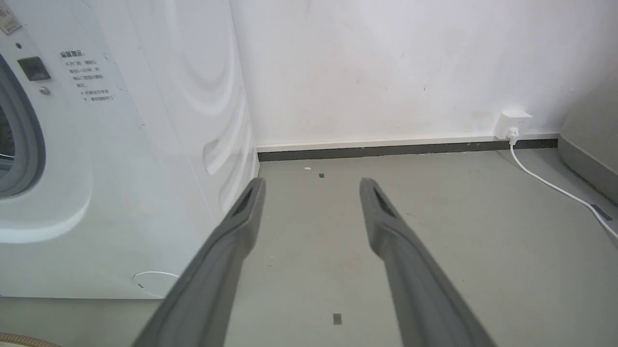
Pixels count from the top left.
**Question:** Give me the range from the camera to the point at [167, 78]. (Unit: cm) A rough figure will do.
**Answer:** It's about 29 centimetres away.

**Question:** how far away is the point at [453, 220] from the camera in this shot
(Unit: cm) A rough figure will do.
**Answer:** It's about 66 centimetres away.

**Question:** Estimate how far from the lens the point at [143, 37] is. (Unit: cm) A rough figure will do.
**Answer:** 24 centimetres, roughly.

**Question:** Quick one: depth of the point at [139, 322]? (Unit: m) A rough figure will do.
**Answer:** Around 0.48 metres.

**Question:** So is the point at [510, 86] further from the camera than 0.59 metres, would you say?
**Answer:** yes

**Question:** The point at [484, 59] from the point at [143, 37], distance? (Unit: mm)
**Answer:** Best guess: 873 millimetres.

